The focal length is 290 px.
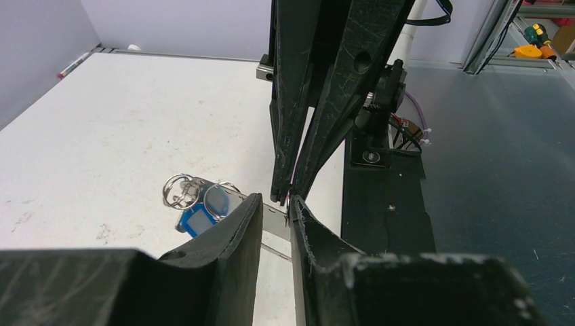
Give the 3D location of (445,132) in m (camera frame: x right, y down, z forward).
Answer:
(0.315, -0.066, 0.574)

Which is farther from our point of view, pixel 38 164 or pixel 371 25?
pixel 38 164

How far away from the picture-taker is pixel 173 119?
2.001ft

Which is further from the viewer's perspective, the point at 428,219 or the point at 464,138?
the point at 464,138

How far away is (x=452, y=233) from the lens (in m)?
0.428

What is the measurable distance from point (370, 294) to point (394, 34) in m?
0.140

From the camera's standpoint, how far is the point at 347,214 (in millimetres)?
450

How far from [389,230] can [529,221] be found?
0.219m

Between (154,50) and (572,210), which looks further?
(154,50)

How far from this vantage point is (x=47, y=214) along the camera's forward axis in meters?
0.461

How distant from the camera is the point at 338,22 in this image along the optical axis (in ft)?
0.466

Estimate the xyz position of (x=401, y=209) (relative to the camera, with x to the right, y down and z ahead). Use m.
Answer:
(0.179, 0.066, 0.453)

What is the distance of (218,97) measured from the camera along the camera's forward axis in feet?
2.168

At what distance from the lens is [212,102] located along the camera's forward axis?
0.646m

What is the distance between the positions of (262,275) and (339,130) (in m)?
0.291

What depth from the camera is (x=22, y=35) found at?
2.156 feet

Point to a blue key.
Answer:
[193,221]

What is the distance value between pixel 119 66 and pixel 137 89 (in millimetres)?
135
